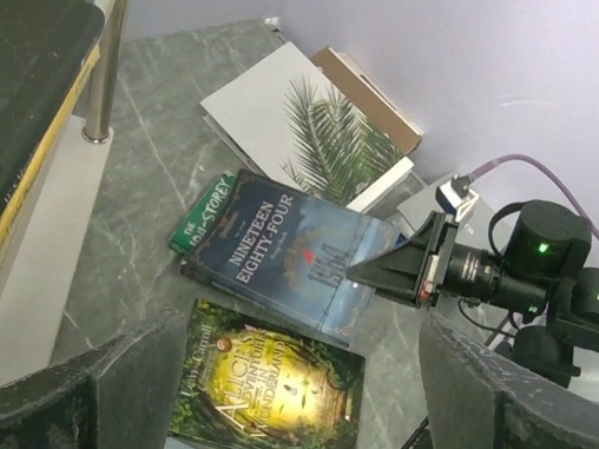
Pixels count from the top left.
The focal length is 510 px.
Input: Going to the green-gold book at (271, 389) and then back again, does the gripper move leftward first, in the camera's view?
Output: Yes
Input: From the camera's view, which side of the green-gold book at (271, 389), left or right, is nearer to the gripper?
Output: Right
